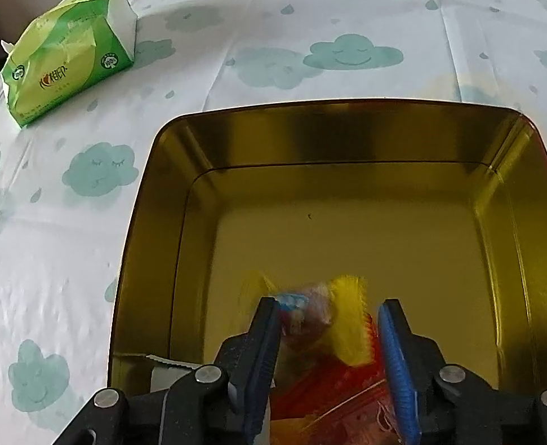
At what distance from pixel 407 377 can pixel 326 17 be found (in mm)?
269

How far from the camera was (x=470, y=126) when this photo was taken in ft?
0.451

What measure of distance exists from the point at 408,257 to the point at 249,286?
0.077 m

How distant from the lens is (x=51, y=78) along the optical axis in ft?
0.776

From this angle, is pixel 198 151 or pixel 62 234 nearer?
pixel 198 151

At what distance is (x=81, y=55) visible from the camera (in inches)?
9.14

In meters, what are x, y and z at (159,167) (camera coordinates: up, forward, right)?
(0.025, 0.151, -0.052)

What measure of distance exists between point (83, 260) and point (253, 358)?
15.7cm

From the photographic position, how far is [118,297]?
121mm

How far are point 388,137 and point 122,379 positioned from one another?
15.7cm

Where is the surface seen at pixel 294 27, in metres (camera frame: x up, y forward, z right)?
(0.154, 0.246, 0.012)

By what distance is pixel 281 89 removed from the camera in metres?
0.217

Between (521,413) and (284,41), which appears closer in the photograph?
(521,413)

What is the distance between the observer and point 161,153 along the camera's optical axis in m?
0.152

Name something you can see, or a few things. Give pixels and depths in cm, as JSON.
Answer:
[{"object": "blurred yellow snack packet", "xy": [326, 305], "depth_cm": 12.4}, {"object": "gold tin", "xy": [529, 198], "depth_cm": 12.7}]

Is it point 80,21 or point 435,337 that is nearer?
point 435,337

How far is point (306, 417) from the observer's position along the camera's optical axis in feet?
0.363

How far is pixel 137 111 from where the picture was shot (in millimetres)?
236
